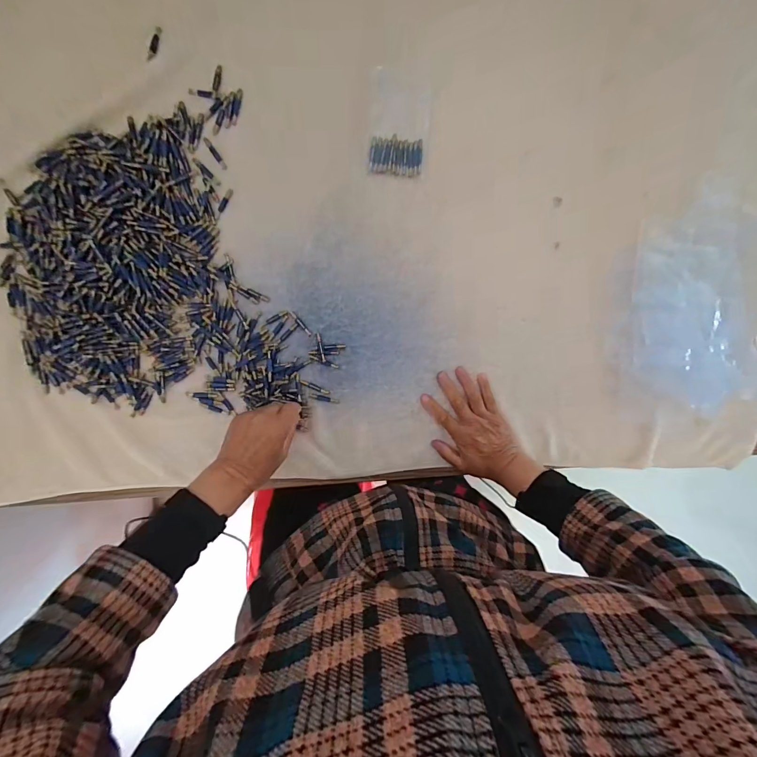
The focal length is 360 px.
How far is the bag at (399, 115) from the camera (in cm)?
45.0
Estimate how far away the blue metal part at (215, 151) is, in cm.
44.0
